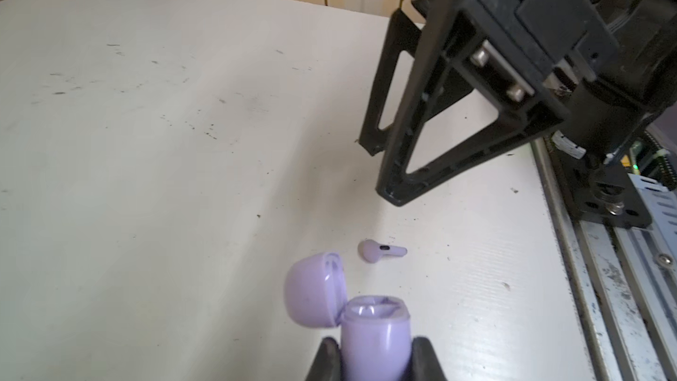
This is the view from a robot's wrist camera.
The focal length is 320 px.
What is the Euclidean distance between the lavender charging case at <372, 321> and the lavender earbud at <372, 250>?
A: 10.9 inches
B: 5.7 inches
C: 3.0 inches
B
What distance separates the lavender charging case from the camera?
A: 6.4 inches
B: 1.7 inches
C: 3.3 inches
C
Estimate the camera's range to the lid at <316, 299>.
A: 2.3 inches
B: 9.0 inches
C: 5.7 inches
D: 3.6 inches
D
In this image, is the lid at <316, 299> narrower than 0.3 inches?
A: No
B: Yes
A
